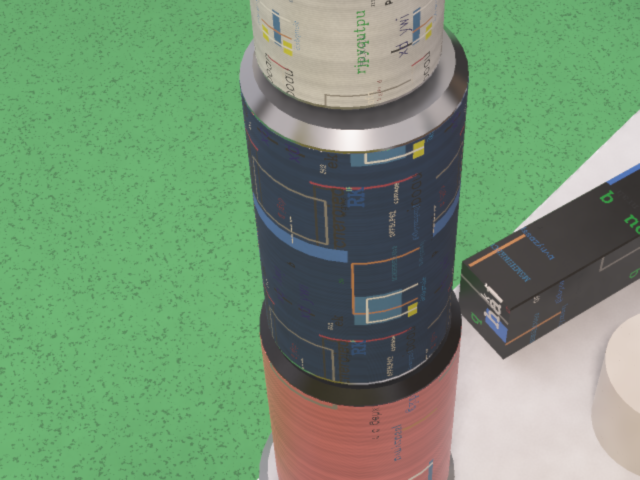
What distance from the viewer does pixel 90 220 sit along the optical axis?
1.634 metres

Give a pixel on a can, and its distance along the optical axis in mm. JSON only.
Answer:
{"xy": [358, 220], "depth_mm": 348}

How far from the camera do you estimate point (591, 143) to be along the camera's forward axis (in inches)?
66.71

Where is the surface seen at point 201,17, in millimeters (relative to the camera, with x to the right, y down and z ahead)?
(-187, -350, 1902)

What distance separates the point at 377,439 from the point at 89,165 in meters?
1.324

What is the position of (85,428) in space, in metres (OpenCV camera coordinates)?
(-0.276, 0.222, 1.423)

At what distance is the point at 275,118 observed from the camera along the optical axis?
1.092 feet

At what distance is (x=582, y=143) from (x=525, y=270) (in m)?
1.157

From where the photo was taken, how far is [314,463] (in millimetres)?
458

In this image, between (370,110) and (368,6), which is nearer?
(368,6)

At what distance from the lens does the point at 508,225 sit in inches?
63.09

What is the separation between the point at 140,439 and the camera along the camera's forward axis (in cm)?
141.1

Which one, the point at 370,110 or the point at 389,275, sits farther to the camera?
the point at 389,275

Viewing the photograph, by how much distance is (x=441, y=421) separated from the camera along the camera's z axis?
1.488ft

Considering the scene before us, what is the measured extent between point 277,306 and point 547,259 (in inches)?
8.67

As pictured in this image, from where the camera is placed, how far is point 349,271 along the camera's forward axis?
366mm

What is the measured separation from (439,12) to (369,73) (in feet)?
0.083

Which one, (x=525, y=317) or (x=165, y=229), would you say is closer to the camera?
(x=525, y=317)
